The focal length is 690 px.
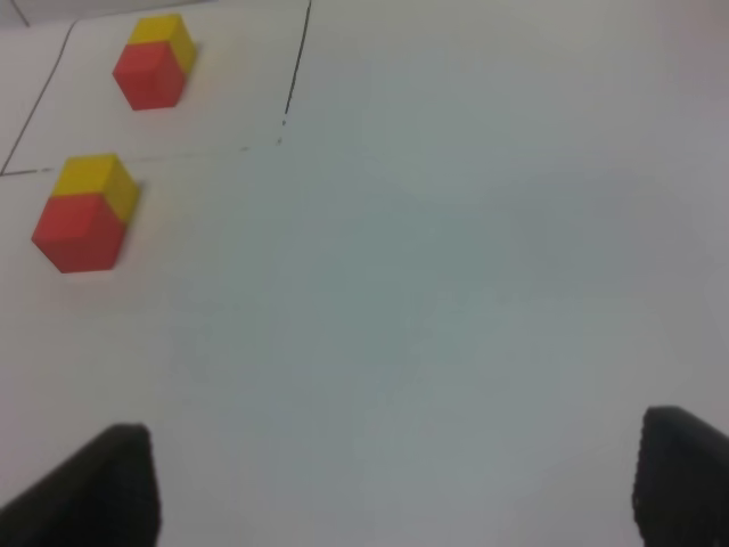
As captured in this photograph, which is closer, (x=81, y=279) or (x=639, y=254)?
(x=639, y=254)

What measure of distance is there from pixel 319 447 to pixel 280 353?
6.8 cm

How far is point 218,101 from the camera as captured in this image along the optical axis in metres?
0.596

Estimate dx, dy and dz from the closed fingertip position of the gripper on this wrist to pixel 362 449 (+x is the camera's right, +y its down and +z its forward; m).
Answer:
(-0.005, 0.065, 0.256)

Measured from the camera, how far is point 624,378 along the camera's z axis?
1.232ft

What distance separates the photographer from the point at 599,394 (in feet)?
1.220

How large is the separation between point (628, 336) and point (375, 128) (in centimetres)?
25.2

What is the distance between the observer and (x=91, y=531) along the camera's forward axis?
0.312 ft

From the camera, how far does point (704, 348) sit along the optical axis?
378 mm

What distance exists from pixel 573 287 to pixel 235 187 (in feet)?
0.850

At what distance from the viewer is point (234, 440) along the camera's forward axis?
393mm

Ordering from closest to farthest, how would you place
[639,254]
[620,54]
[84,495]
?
[84,495]
[639,254]
[620,54]

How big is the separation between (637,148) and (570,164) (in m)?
0.046

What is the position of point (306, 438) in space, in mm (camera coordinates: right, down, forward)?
(-33, 91, 386)

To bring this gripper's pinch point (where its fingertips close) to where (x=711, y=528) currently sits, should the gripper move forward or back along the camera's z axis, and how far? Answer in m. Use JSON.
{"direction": "back", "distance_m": 0.024}

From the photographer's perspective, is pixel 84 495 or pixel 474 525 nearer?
pixel 84 495

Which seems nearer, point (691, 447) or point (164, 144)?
point (691, 447)

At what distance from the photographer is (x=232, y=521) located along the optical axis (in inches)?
14.33

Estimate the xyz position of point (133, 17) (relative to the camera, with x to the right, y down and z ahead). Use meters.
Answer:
(-0.236, -0.260, 0.709)

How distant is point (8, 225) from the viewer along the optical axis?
54.2 cm

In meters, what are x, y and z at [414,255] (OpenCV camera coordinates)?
(0.031, -0.012, 0.454)

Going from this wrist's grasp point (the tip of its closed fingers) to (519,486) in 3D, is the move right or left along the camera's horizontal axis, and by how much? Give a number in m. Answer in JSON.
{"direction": "right", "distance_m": 0.074}

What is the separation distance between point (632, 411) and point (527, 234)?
0.439 feet

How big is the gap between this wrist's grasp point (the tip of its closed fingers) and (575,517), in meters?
0.252

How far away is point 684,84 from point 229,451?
40.5 centimetres

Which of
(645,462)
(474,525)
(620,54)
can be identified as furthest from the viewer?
(620,54)

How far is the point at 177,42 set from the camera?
2.001 ft
